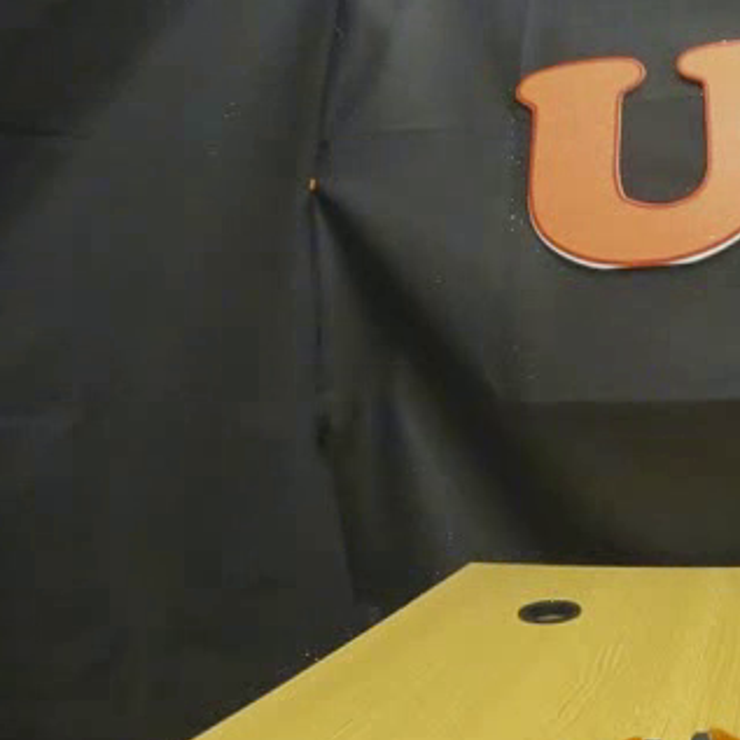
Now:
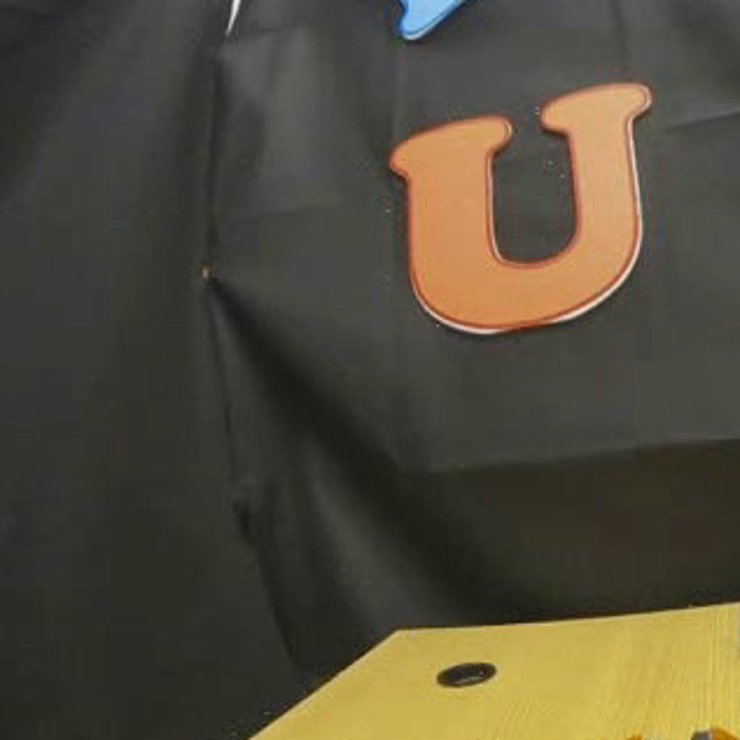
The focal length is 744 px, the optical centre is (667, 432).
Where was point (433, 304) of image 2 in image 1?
[549, 235]
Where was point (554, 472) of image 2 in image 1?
[657, 417]
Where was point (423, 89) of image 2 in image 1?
[556, 26]
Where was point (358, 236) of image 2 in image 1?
[477, 162]
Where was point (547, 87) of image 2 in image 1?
[685, 36]
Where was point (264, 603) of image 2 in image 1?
[336, 524]
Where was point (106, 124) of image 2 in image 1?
[223, 32]
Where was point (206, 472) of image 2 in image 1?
[290, 388]
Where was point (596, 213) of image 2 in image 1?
[726, 162]
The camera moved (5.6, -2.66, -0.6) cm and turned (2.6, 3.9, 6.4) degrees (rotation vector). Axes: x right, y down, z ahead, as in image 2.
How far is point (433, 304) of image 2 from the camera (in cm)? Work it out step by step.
Same point in image 1: (549, 235)
Lens distortion: too large to triangulate
Estimated depth ≈ 81.5 cm
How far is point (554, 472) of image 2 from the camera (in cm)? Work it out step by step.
Same point in image 1: (657, 417)
Lens distortion: small
Without the rotation = (657, 417) rotated by (-2.6, -3.9, -6.4) degrees = (607, 455)
Shift in x = 607 − 554 = 53 px
Pixels from centre = 607 − 667 = -60 px
Depth = (focal length × move right − pixels from centre × move ahead) ÷ shift = (744 × 5.6 − (-60) × (-0.6)) ÷ 53 = (4166.4 − 36) ÷ 53 = 4130.4 ÷ 53 = 77.9 cm
